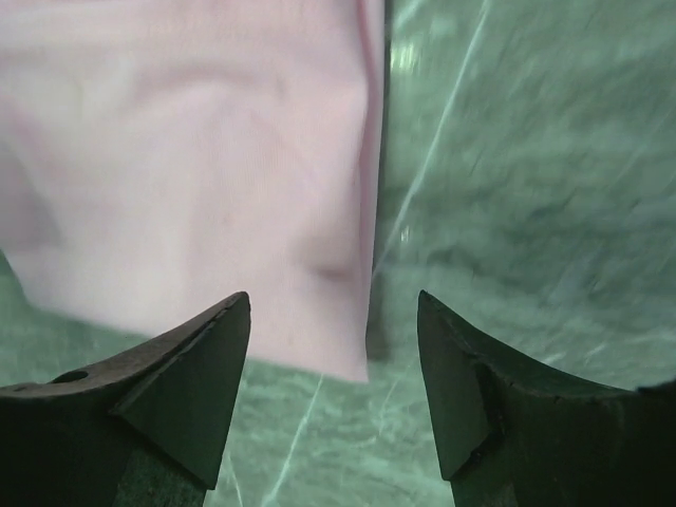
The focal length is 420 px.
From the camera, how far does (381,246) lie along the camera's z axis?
17.9cm

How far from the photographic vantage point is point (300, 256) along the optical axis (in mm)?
172

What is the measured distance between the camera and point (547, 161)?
5.74 inches

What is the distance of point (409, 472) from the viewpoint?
8.68 inches

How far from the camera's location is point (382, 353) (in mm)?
199

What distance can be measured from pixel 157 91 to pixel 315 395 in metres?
0.165

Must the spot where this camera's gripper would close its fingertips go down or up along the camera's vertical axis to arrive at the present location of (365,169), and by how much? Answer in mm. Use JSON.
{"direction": "up", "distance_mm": 50}

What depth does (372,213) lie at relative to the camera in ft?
0.565

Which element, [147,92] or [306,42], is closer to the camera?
[306,42]

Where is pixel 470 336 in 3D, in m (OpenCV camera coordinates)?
(0.030, 0.021, 0.101)

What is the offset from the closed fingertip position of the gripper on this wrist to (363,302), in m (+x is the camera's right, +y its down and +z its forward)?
(0.013, 0.004, 0.031)

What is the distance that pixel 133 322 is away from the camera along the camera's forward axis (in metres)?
0.222

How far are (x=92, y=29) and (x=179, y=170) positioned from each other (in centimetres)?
6.7

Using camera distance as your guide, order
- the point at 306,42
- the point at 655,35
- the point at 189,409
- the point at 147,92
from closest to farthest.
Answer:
the point at 189,409
the point at 655,35
the point at 306,42
the point at 147,92

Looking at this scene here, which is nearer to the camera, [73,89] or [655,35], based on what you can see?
[655,35]

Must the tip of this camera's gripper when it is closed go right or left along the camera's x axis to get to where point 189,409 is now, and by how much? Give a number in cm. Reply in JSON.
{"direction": "left", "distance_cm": 3.0}

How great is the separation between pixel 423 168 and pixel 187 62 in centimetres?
10.1

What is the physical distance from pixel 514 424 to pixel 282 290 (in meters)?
0.131

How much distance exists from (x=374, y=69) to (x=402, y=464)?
0.194 metres

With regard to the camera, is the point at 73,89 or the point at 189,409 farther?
the point at 73,89

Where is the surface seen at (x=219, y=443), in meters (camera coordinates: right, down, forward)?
(-0.035, 0.053, 0.114)

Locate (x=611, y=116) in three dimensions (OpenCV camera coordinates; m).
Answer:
(0.087, -0.044, 0.135)

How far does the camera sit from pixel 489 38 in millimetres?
139

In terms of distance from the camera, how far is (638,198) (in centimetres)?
14.0

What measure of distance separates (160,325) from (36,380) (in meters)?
0.196

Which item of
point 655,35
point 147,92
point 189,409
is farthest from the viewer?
point 147,92

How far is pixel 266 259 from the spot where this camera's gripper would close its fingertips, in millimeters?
43
